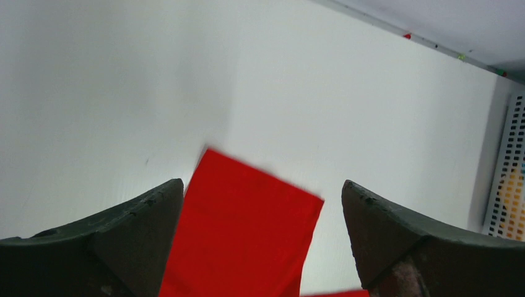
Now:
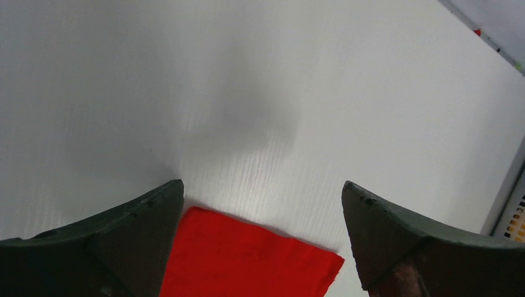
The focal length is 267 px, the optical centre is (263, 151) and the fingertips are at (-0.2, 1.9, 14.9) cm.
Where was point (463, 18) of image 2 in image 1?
[388, 27]
